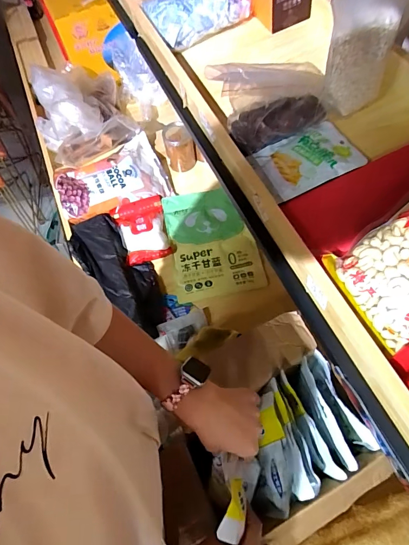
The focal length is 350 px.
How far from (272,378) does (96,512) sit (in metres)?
0.358

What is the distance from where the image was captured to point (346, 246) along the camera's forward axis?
1.500ft

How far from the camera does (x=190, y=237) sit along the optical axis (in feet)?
3.143

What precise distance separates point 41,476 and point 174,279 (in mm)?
699

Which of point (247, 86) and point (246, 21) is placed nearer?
point (247, 86)

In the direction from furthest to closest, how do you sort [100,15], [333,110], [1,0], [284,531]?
1. [1,0]
2. [100,15]
3. [333,110]
4. [284,531]

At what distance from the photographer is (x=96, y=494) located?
24.8cm

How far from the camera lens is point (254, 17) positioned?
28.62 inches

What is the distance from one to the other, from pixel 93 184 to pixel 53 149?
0.946 ft

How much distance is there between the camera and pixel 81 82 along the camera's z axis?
3.735ft

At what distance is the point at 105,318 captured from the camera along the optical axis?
38.7 cm

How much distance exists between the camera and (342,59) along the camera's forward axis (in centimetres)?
49.2

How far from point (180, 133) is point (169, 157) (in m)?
0.077

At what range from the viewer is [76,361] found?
307 mm

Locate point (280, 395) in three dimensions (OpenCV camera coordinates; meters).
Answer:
(0.115, 0.187, 0.536)

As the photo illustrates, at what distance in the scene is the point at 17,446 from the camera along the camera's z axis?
0.206m

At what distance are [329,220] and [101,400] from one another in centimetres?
35.8

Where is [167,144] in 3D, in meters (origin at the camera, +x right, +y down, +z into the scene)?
(-0.107, -0.365, 1.000)

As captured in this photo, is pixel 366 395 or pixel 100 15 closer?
pixel 366 395

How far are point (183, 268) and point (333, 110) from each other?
502mm

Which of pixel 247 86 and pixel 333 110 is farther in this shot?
pixel 333 110

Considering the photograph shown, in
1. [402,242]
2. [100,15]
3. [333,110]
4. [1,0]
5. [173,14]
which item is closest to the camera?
[402,242]

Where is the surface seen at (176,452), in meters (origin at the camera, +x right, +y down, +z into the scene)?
(-0.043, 0.273, 0.532)
